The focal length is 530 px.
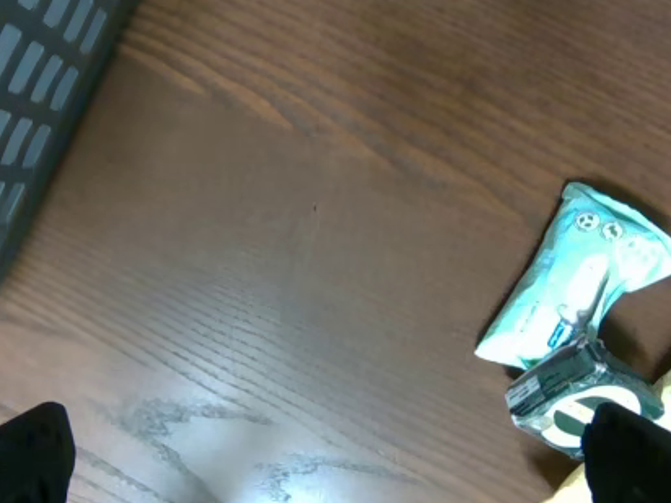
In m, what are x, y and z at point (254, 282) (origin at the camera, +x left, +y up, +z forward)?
(0.052, -0.020, 0.341)

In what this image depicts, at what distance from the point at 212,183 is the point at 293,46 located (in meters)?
0.102

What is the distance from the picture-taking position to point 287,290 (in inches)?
13.45

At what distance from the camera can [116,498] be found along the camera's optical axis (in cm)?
34.5

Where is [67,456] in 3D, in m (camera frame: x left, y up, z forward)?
(0.050, -0.038, 0.096)

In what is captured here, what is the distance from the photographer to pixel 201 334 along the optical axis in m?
0.342

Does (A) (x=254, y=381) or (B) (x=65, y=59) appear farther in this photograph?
(A) (x=254, y=381)

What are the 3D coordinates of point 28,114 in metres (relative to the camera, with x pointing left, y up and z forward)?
(0.158, 0.070, 0.265)

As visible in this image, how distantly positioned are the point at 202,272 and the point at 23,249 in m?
0.119

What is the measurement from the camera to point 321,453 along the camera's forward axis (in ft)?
1.134

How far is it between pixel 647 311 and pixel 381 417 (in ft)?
0.606

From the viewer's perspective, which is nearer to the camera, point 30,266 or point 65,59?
point 65,59

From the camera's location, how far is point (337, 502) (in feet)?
1.138

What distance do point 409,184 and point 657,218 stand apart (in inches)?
6.34

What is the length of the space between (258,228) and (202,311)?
65 millimetres

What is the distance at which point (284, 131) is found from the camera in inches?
13.31

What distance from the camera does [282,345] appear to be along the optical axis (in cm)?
34.3

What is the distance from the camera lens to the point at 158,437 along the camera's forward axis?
0.344 metres

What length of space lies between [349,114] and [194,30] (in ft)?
0.372

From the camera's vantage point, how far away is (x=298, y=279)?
1.120ft

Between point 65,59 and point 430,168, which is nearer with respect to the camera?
point 65,59
